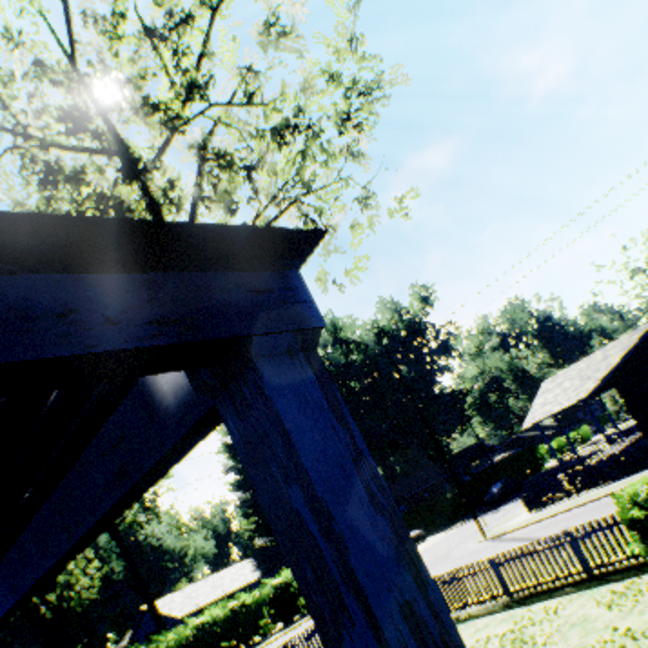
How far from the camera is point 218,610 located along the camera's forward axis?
33528 millimetres

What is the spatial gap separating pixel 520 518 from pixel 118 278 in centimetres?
3372

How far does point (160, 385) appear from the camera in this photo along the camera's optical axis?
2.10 metres

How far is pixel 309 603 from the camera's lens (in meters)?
1.45

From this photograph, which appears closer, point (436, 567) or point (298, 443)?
point (298, 443)

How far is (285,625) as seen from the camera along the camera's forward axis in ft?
114

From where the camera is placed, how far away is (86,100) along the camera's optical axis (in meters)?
16.3

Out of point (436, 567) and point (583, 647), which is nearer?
point (583, 647)

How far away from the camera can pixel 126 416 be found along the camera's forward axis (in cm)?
230

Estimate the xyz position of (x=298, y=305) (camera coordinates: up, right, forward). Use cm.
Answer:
(4, -7, 169)

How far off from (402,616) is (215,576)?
59.4m

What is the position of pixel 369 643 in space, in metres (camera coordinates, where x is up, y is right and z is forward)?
(-0.78, 0.11, 1.31)

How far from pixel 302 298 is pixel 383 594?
0.85m

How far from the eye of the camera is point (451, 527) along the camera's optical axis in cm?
4880

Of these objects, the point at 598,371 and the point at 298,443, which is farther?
the point at 598,371

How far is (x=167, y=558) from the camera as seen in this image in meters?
72.4

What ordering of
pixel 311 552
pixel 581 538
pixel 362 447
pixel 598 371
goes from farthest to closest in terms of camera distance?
pixel 598 371, pixel 581 538, pixel 362 447, pixel 311 552

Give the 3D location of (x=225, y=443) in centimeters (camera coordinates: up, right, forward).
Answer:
(-1566, -1258, 7342)

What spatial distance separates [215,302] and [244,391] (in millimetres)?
251

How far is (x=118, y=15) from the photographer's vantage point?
53.6ft

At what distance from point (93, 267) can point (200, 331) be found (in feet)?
0.88

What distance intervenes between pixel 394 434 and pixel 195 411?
254 ft

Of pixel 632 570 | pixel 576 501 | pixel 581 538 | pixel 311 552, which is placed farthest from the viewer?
pixel 576 501
